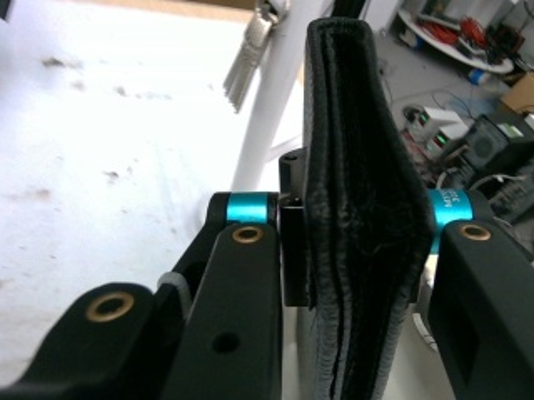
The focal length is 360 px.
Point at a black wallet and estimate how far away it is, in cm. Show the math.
Pixel: (367, 209)
Edge pixels: (305, 207), (427, 210)
Span in pixels = √((427 - 305)² + (210 - 207)²) = 122 px
True span ≈ 2.5 cm
Depth = focal length × true span / span in pixels = 360 × 2.5 / 122 = 7.4 cm
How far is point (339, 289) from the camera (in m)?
0.08
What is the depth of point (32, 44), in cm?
38.0
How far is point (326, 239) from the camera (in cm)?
7.5
